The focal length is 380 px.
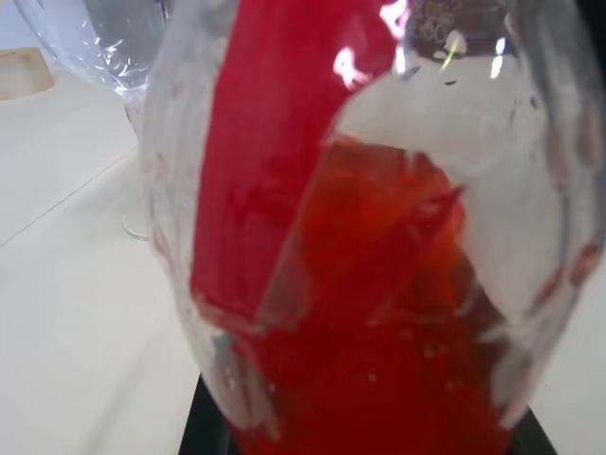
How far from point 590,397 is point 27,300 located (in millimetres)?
277

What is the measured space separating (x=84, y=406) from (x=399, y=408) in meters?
0.149

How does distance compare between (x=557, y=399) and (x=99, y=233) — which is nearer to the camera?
(x=557, y=399)

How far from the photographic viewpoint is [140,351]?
17.5 cm

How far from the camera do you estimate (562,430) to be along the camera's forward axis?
0.133 m

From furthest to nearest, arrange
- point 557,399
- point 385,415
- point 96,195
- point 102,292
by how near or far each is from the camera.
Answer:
1. point 96,195
2. point 102,292
3. point 557,399
4. point 385,415

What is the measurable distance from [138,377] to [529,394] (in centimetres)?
16.3

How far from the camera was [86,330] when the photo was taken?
7.47 inches

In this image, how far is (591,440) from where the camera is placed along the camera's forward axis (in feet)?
0.427

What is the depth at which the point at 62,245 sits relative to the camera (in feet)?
0.819

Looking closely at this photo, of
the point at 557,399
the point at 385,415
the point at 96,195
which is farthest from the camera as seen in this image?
the point at 96,195

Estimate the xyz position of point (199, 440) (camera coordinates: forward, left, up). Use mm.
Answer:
(63, 18, -36)

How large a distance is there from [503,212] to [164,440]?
19.4 cm

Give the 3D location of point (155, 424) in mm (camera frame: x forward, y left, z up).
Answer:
(148, 59, -78)

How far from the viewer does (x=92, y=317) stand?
19.6 cm

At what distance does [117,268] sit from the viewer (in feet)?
0.743

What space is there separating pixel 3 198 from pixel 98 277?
15.9 centimetres

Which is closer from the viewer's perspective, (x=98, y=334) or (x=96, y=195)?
(x=98, y=334)

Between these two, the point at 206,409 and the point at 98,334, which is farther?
the point at 98,334

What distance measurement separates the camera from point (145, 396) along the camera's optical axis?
0.157 meters

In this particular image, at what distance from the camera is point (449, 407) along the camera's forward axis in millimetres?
67

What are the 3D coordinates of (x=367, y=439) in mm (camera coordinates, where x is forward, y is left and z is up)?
(63, -11, -36)

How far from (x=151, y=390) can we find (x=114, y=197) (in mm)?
185
